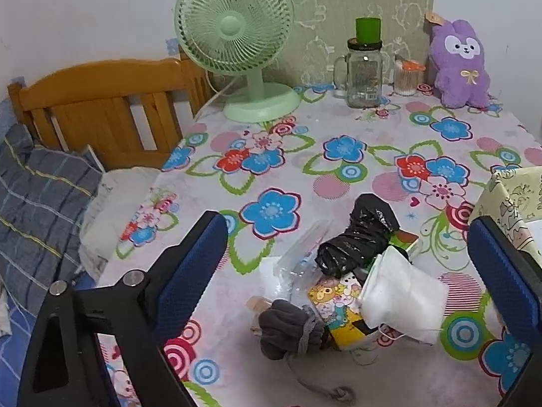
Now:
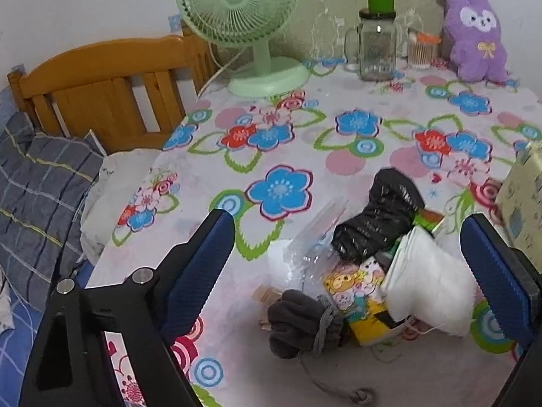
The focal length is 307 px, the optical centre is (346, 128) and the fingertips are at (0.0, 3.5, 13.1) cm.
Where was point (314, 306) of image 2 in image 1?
[299, 314]
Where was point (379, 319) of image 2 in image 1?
[356, 326]
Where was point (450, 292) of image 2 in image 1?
[419, 304]
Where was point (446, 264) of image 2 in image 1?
[416, 279]
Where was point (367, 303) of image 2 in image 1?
[346, 312]
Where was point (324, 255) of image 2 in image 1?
[309, 270]
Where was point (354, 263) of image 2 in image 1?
[335, 278]
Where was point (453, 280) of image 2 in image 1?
[422, 294]
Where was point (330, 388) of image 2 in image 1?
[313, 386]
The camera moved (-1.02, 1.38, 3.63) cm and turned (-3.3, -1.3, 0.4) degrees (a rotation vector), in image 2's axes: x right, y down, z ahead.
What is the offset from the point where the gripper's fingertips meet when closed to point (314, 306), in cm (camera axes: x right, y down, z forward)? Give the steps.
Match in image 1: (299, 314)
Lens distortion: too large to triangulate
Depth by eye: about 20.3 cm
Right of the camera: about -2.4 cm
Down from the camera: about 13.4 cm
Offset = (right, down, depth) - fingertips = (-2.4, 13.4, 20.3) - (0.0, 3.5, 13.1) = (-2.4, 9.9, 7.2) cm
Would the fingertips close on that exact spot? no
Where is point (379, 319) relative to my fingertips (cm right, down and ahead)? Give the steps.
Match in image 1: (356, 326)
Lens distortion: too large to triangulate
Depth by eye: about 20.2 cm
Right of the camera: about 2.5 cm
Down from the camera: about 14.7 cm
Offset = (right, down, depth) - fingertips = (2.5, 14.7, 20.2) - (0.0, 3.5, 13.1) = (2.5, 11.2, 7.1) cm
Would the fingertips close on that exact spot? no
